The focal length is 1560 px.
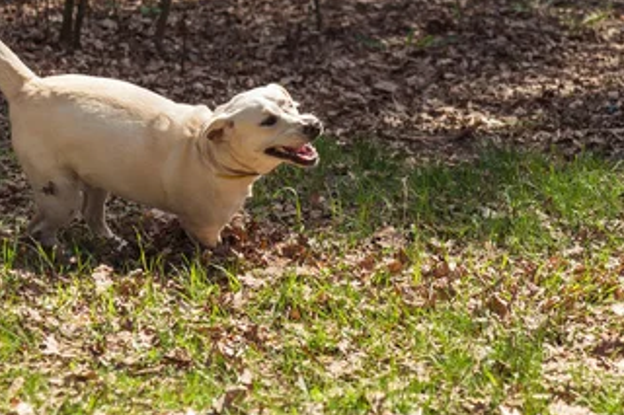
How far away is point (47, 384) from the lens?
6438 millimetres

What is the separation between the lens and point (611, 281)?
7443 mm

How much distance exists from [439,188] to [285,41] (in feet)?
11.3

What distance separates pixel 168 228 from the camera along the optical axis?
322 inches

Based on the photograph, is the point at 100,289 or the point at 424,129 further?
the point at 424,129

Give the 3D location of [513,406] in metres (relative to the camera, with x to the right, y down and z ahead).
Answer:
(0.82, 0.81, 6.33)

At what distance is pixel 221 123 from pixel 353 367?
1319mm

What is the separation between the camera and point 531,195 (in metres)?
8.55

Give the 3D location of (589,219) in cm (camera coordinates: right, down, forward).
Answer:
(147, 6, 823)

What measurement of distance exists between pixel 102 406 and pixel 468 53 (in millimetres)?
6082

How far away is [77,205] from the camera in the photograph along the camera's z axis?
7.75 meters

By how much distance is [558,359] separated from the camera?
6777mm

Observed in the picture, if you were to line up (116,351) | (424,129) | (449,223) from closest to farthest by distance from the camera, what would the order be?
1. (116,351)
2. (449,223)
3. (424,129)

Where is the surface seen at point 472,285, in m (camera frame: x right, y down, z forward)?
(0.77, 0.38, 7.48)

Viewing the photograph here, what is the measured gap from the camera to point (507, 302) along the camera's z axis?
23.7 feet

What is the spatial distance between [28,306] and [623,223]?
3.13 m

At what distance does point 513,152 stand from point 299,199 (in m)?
1.46

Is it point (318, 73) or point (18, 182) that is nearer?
point (18, 182)

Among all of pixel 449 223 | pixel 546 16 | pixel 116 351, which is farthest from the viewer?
pixel 546 16

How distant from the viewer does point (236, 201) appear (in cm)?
756

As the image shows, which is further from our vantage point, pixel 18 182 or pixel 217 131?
pixel 18 182

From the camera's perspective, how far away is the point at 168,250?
25.9 feet

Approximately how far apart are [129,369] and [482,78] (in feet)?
17.1
